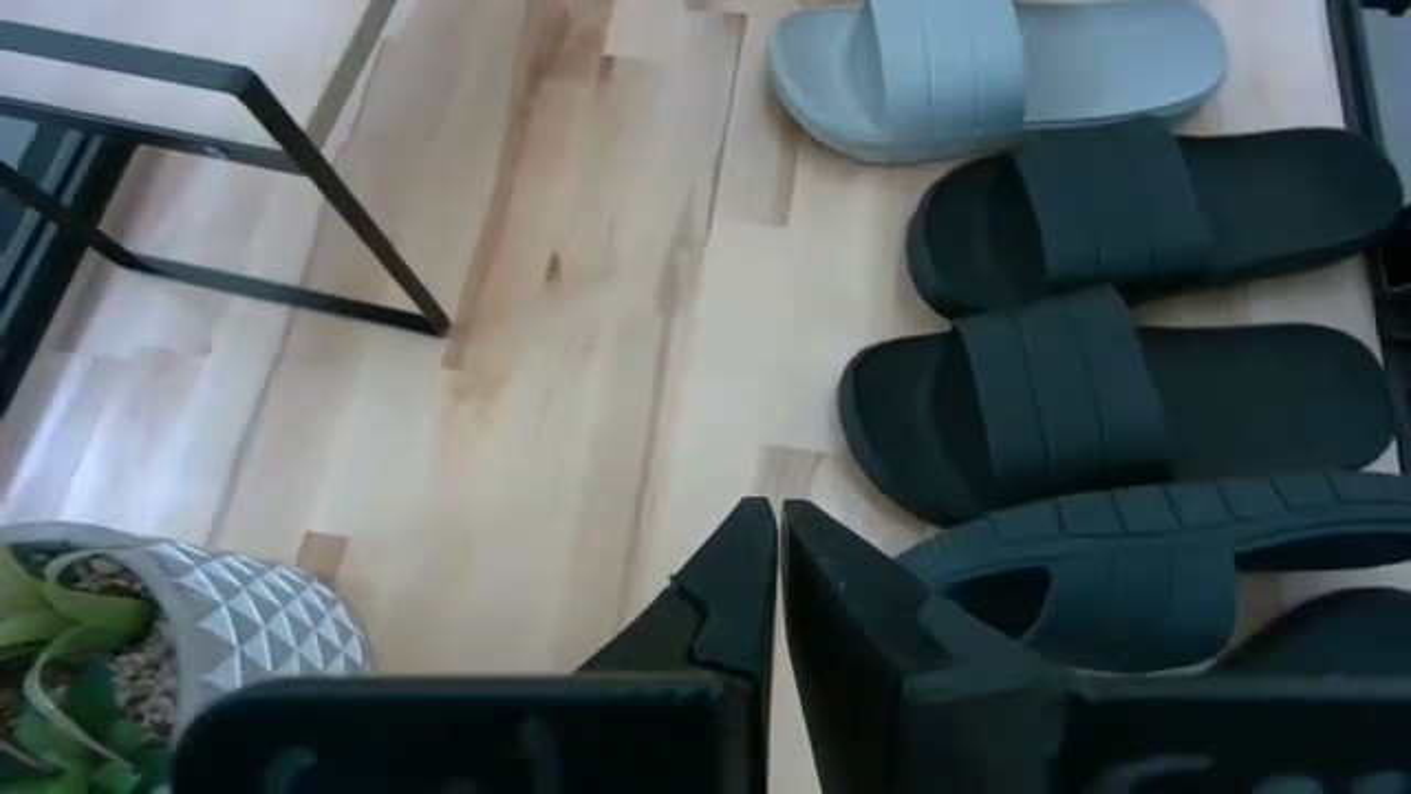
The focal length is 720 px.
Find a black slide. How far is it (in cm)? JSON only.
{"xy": [1143, 210], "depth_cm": 33.7}
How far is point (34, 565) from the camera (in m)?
0.216
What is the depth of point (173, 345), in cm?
39.3
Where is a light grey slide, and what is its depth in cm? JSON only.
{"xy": [918, 80], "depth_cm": 37.7}
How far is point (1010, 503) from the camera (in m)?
0.315
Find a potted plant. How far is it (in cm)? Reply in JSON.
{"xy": [148, 625], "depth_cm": 23.1}
